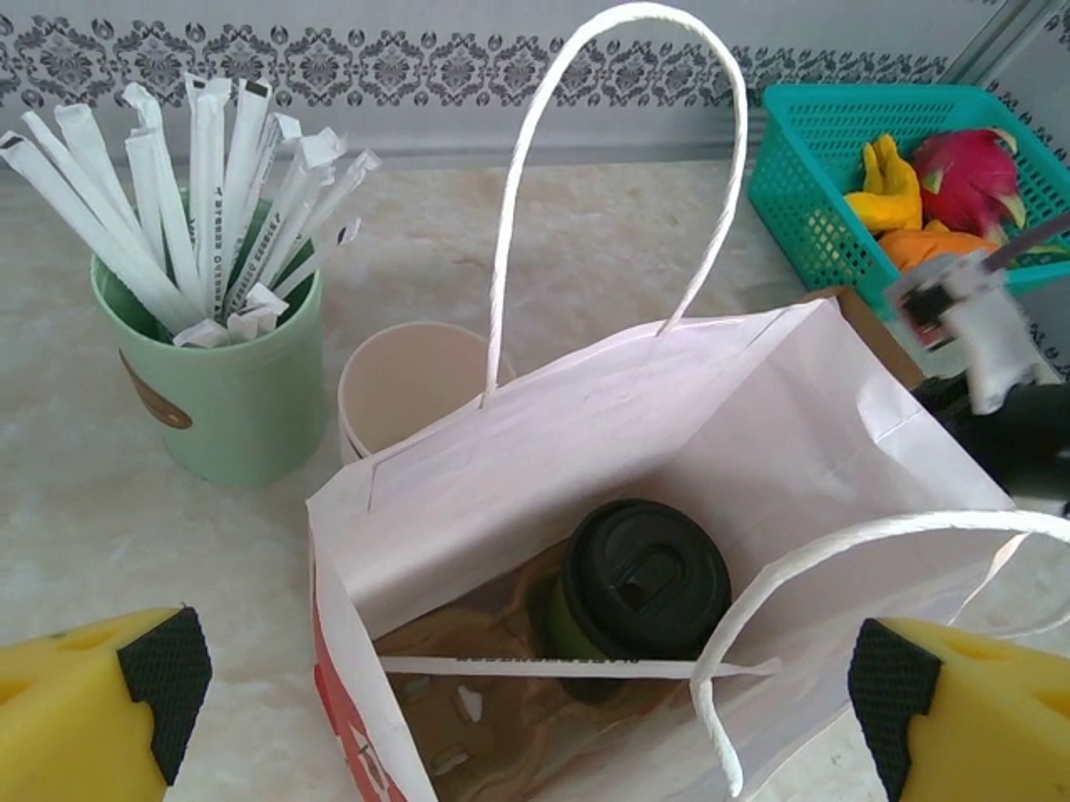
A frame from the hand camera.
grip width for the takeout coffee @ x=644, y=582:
9 centimeters
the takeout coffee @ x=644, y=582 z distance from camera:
32 centimeters
